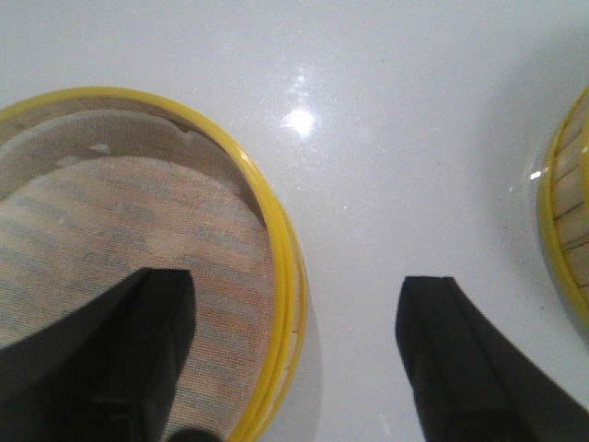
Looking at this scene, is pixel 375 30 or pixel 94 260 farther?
pixel 375 30

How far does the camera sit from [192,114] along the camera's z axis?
0.242m

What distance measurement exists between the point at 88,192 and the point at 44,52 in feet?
0.440

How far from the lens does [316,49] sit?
0.310 metres

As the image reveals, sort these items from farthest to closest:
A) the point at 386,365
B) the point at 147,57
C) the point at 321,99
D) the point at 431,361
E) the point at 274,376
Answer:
the point at 147,57 > the point at 321,99 > the point at 386,365 > the point at 274,376 > the point at 431,361

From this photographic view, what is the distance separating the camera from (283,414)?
0.811 feet

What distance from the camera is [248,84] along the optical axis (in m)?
0.309

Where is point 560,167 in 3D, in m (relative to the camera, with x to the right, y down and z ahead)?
(0.138, -0.017, 0.236)

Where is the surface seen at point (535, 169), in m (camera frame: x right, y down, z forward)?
(0.140, -0.018, 0.266)

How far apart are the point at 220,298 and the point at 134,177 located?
94 mm

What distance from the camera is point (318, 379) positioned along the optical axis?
0.249 meters

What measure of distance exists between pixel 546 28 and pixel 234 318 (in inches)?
10.43

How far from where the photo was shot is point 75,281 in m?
0.269

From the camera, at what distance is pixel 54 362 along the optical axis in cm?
7.1

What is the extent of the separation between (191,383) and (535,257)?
7.83 inches

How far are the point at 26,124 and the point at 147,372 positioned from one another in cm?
24.2

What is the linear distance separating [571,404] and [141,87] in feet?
1.030

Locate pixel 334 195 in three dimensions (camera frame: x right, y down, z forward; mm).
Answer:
(24, -3, 278)

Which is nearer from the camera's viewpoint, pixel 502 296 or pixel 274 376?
pixel 274 376

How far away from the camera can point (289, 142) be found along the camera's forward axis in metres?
0.292

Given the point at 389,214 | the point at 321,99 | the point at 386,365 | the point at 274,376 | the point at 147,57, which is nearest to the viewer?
the point at 274,376

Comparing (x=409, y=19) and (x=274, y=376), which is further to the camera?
(x=409, y=19)

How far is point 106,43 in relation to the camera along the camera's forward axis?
33.4 centimetres
